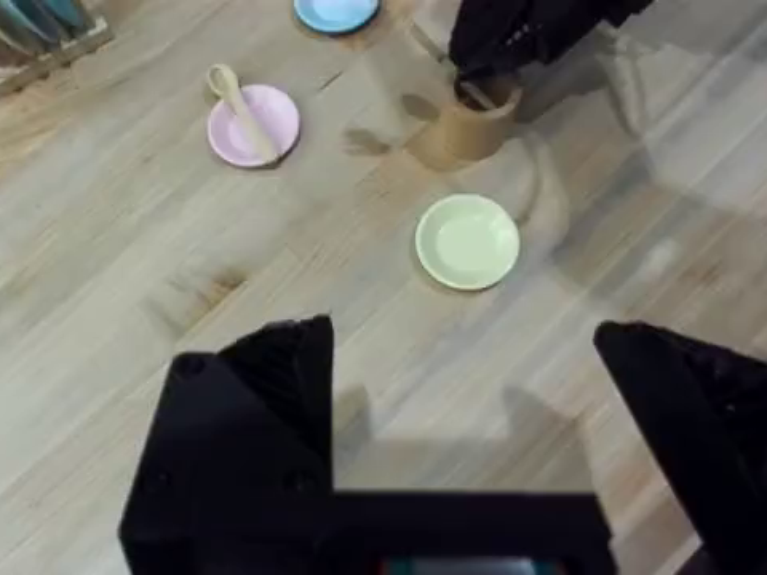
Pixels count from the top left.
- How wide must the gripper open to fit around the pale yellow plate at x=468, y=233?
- around 3.1 inches
